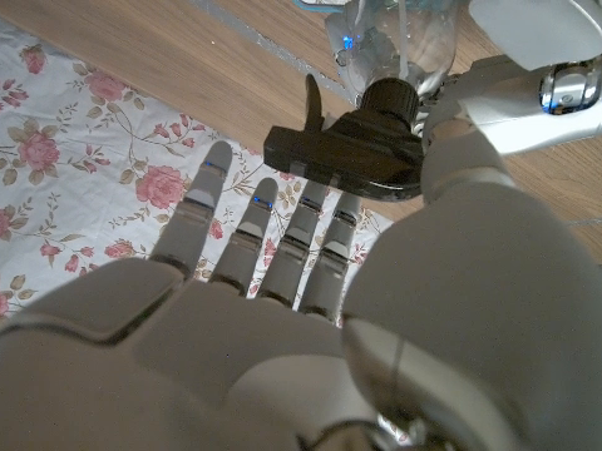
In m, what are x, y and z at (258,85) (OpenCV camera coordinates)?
(-0.063, -0.194, 0.424)

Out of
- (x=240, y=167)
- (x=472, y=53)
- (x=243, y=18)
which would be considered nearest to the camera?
(x=472, y=53)

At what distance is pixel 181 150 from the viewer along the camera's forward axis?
1.836 ft

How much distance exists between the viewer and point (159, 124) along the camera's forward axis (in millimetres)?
549

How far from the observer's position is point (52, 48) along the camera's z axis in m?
0.487

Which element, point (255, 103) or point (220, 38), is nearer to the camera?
point (220, 38)

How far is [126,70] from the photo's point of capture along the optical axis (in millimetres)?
483

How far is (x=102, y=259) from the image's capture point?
1.598 feet

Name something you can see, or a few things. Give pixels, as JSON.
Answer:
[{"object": "black pump cap", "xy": [355, 143]}]

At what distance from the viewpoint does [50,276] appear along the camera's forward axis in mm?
455

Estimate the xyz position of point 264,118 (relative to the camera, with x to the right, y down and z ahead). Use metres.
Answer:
(-0.065, -0.173, 0.493)

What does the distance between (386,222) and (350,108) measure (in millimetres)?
391

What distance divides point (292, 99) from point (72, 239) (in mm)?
434

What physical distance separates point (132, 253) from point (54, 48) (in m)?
0.355

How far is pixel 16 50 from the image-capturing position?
1.541 ft

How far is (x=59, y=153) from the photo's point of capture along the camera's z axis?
480mm

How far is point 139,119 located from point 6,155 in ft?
0.690

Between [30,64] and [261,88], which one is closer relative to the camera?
[261,88]
